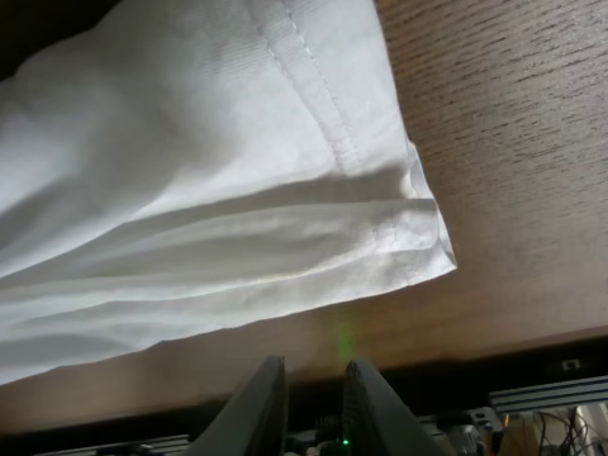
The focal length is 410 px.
[request] Aligning with the white cloth located at (172, 194). Lateral correction? Vertical correction, in mm?
[reply] Left 45 mm, then up 26 mm.
[request] Report the distance the white cloth located at (172, 194) lies ahead of the fingertips along the gripper's heading. Report lengths in mm.
[reply] 51 mm.
